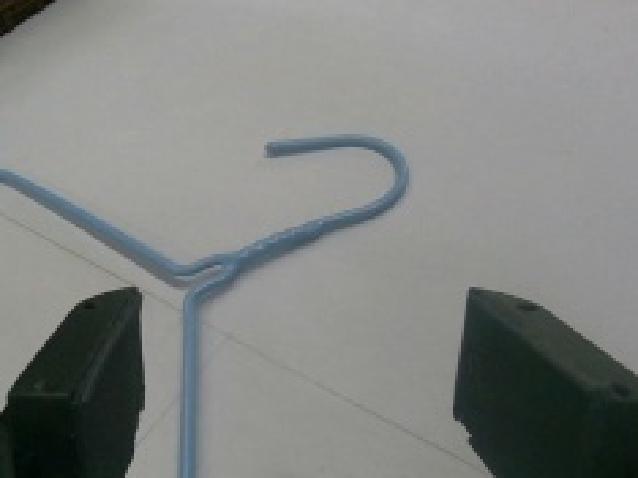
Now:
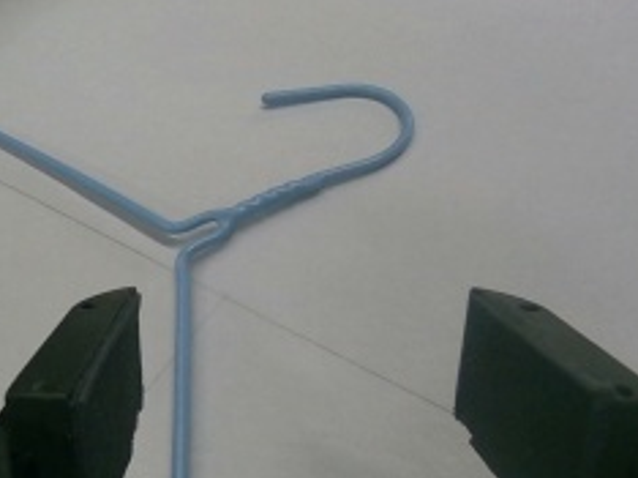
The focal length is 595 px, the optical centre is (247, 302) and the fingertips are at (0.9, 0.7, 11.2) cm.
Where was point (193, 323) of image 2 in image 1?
[198, 361]
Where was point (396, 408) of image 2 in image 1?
[390, 445]
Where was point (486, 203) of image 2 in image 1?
[477, 248]
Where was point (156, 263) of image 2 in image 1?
[165, 303]
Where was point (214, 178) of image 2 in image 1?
[220, 224]
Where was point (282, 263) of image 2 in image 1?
[283, 305]
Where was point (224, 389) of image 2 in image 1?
[228, 424]
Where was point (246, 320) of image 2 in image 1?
[249, 360]
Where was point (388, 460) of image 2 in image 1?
out of view
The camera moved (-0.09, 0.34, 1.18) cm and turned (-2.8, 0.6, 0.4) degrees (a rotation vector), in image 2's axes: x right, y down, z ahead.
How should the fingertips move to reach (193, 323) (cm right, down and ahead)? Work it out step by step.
In image 1: (198, 361)
Lens distortion: small
Corrected for the turn = (198, 361) rotated by (2.8, -0.6, -0.4) degrees = (192, 332)
Parallax in y = 332 - 323 = 9 px, too small to triangulate
Depth by eye ≈ 18.5 cm
Right of the camera = (x - centre x) × depth / focal length = (193 - 247) × 18.5 / 595 = -1.7 cm
Down from the camera = (y - centre y) × depth / focal length = (323 - 302) × 18.5 / 595 = 0.7 cm
From the fingertips = (right, down, depth) - fingertips = (-1.7, 0.7, 18.5) - (0.9, 0.7, 11.2) = (-2.6, 0.0, 7.3) cm
Is that point where the fingertips would close? no
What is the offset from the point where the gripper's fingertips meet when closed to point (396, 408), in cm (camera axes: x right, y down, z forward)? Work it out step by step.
In image 1: (390, 445)
Lens distortion: small
Corrected for the turn = (390, 445) rotated by (2.8, -0.6, -0.4) degrees = (383, 413)
Parallax in x = 383 - 396 = -13 px
Pixels from centre = 383 - 247 = 136 px
Depth = (focal length × move right - pixels from centre × move ahead) / parallax = (595 × (-0.09) - 136 × 1.18) / (-13) = (-53.55 - 160.48) / (-13) = -214.03 / (-13) = 16.5 cm
Right of the camera = (x - centre x) × depth / focal length = (396 - 247) × 16.5 / 595 = 4.1 cm
Down from the camera = (y - centre y) × depth / focal length = (408 - 302) × 16.5 / 595 = 2.9 cm
From the fingertips = (right, down, depth) - fingertips = (4.1, 2.9, 16.5) - (0.9, 0.7, 11.2) = (3.2, 2.2, 5.3) cm
Is that point where the fingertips would close? no
